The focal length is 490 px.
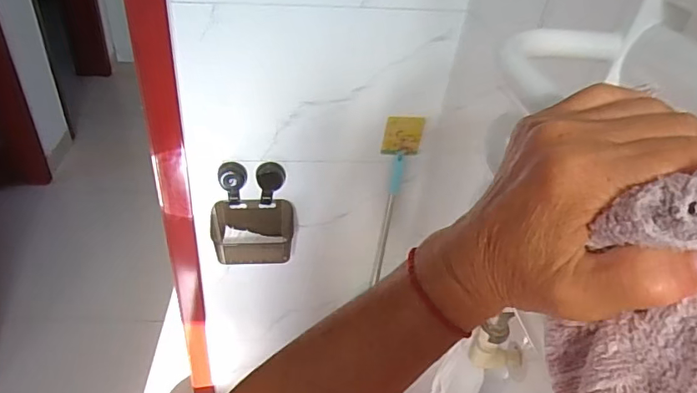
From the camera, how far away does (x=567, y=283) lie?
0.192 meters

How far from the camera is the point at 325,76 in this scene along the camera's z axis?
3.085 feet

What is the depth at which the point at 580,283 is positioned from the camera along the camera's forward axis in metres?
0.189

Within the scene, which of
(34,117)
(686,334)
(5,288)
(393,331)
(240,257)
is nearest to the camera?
(686,334)

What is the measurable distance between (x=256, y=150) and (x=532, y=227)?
0.845 meters

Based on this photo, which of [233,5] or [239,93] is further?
[239,93]

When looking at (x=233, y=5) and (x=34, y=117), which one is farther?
(x=34, y=117)

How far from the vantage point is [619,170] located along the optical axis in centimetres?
18.9

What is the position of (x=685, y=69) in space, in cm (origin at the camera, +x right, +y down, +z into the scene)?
(23.0, -8.6, 37.7)

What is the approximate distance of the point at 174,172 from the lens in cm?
99.5

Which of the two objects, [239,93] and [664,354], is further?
[239,93]

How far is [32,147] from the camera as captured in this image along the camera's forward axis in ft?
7.315

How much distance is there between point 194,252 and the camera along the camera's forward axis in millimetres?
1128

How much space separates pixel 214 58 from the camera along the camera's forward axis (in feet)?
2.880

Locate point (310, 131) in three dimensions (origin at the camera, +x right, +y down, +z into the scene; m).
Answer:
(-0.081, -0.131, 1.004)

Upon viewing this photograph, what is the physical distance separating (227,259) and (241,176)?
0.183 meters

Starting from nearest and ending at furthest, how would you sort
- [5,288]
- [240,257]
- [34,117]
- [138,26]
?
[138,26] < [240,257] < [5,288] < [34,117]

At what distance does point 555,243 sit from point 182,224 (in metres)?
0.979

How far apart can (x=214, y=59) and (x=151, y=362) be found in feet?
3.857

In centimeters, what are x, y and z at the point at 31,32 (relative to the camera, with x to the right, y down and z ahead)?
(-153.4, -79.6, 227.1)

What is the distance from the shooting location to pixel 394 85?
38.14 inches

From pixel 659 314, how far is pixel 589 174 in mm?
56

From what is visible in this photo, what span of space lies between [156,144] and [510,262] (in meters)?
0.858
